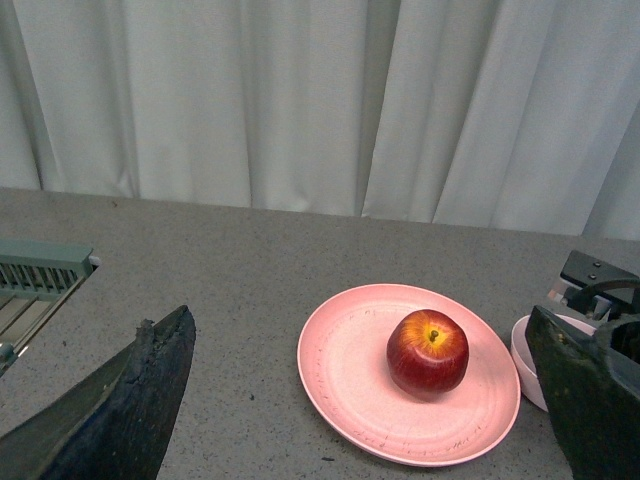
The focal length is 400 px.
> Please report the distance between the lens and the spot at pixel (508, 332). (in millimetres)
Its depth is about 496 mm.
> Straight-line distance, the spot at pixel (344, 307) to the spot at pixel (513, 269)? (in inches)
Around 11.7 in, point to point.
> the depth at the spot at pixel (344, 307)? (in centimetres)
Maybe 49.0 cm.
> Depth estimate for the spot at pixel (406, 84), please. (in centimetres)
I'd estimate 58.0 cm.
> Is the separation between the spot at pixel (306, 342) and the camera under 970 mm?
yep
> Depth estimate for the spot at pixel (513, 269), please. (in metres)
0.611 m from the camera.
